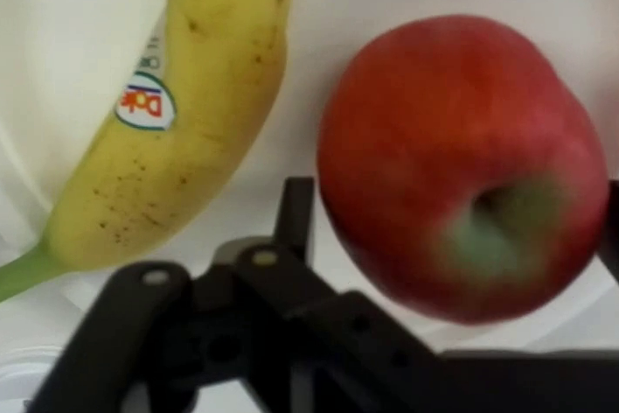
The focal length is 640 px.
Work out how far the red apple at (448, 98) is from the yellow banana at (230, 27). Roughly is fine.

Just about 57 mm.

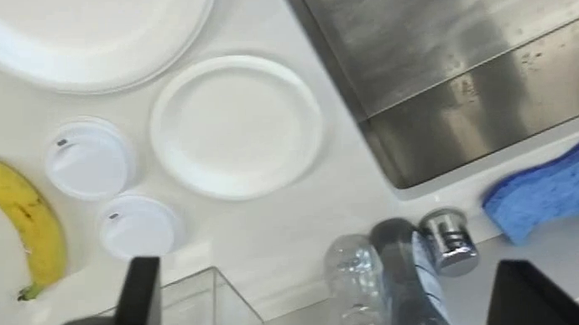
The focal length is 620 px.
Work out how far the yellow banana at (26, 224) is from the smaller white plate at (237, 126). Roughly is fine.

Just about 223 mm.

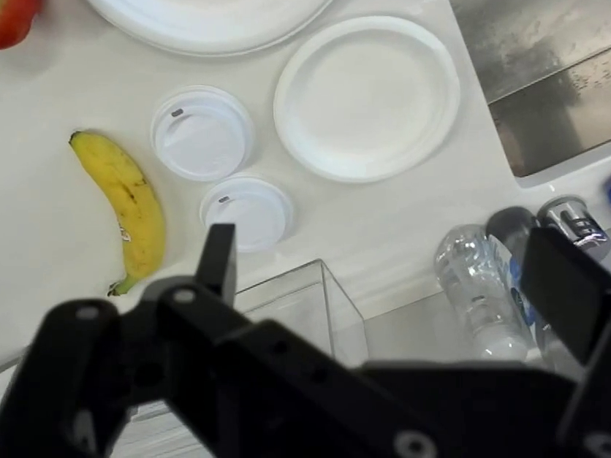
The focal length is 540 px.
Work out how far the smaller white plate at (367, 98) is from the yellow banana at (128, 202). Roughly is fine.

Just about 224 mm.

